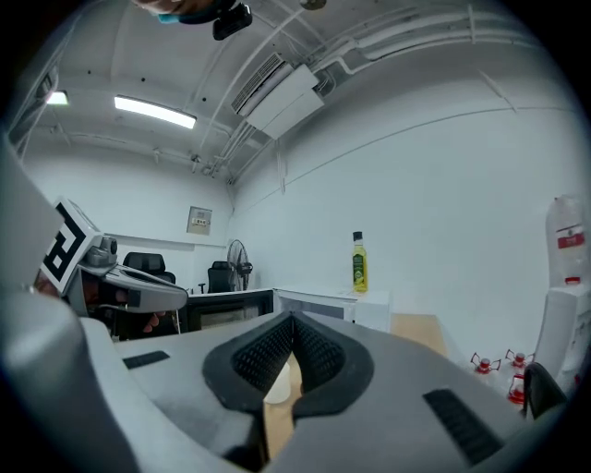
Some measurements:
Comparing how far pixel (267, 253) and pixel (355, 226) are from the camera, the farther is pixel (267, 253).
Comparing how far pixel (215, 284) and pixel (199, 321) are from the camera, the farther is pixel (215, 284).
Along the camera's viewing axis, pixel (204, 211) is 2.5 m out.
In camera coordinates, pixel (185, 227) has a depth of 2.2 m.
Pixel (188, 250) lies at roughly 2.2 m from the camera.
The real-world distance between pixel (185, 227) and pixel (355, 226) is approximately 2.8 m.
